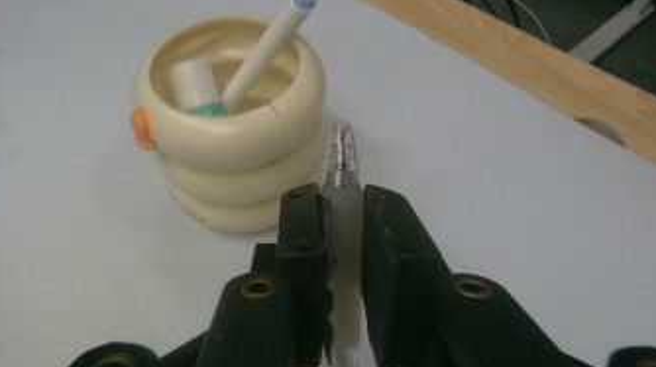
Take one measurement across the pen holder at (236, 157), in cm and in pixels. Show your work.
Physical size: about 12.2 cm
Edges: (223, 230), (232, 18)
Size in the image = sqrt((232 - 223)^2 + (230 - 18)^2) = 212 px
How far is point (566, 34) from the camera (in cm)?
135.8
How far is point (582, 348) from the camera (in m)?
0.23
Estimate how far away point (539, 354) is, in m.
0.05
